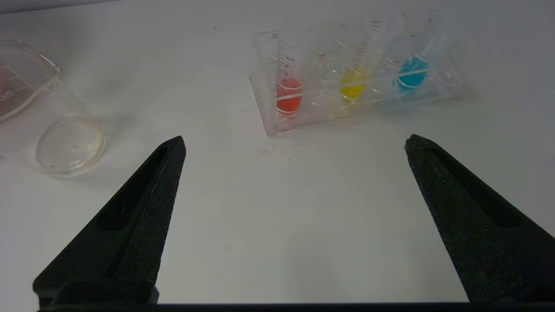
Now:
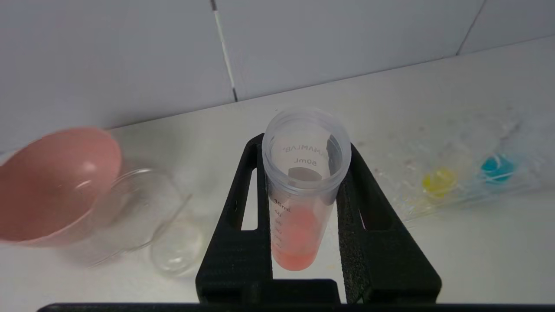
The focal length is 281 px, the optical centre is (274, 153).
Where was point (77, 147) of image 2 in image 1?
out of view
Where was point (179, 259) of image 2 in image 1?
[73, 159]
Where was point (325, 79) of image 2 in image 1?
out of view
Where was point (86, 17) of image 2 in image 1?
out of view
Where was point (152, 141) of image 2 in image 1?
[40, 32]
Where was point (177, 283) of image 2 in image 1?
[69, 185]
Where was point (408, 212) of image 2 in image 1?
[324, 114]
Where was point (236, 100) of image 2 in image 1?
out of view
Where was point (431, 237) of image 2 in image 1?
[342, 138]
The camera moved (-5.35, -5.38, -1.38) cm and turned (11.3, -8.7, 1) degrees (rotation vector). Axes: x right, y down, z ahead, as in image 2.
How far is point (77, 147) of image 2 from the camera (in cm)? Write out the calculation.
Match in image 1: out of view, so can't triangulate
Estimated depth ≈ 36.5 cm
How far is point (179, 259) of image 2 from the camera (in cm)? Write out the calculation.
Match in image 1: (73, 159)
Lens distortion: small
Corrected for the turn = (73, 159) rotated by (-11.3, 8.7, -1) degrees = (128, 215)
Disparity in x = 128 − 179 = -51 px
Pixels from centre = 128 − 274 = -146 px
Depth = (focal length × move right − pixels from centre × move ahead) ÷ disparity = (281 × (-5.35) − (-146) × (-1.38)) ÷ (-51) = (-1503.35 − 201.48) ÷ (-51) = -1704.83 ÷ (-51) = 33.4 cm
